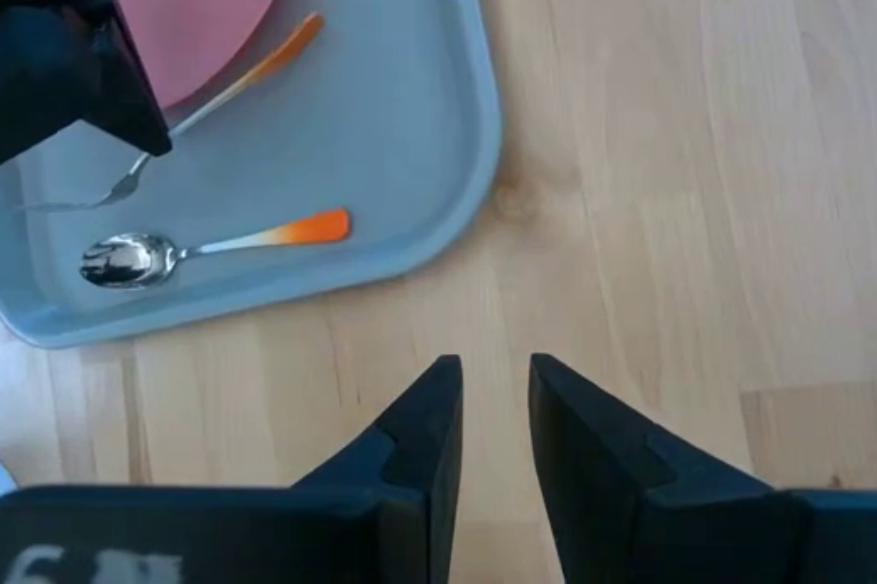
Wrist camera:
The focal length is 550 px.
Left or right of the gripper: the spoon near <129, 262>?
left

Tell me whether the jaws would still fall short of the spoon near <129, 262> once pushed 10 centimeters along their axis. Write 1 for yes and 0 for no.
1

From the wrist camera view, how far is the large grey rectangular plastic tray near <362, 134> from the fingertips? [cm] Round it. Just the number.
21

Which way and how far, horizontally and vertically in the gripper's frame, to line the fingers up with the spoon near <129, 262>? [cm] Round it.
left: 20, down: 4

